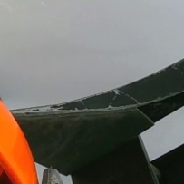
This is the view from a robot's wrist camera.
greater camera distance (the spot at (x=80, y=25), the spot at (x=158, y=87)):
The spot at (x=80, y=25).
the spot at (x=98, y=34) depth estimate:
721 mm.
distant one of the spot at (x=34, y=45), the spot at (x=146, y=174):
The spot at (x=34, y=45).
the spot at (x=79, y=7) distance from viewpoint:
697 mm.
distance the spot at (x=126, y=75) to the spot at (x=98, y=34):
102 mm.
real distance the spot at (x=80, y=25) to the spot at (x=34, y=45):
95 mm.
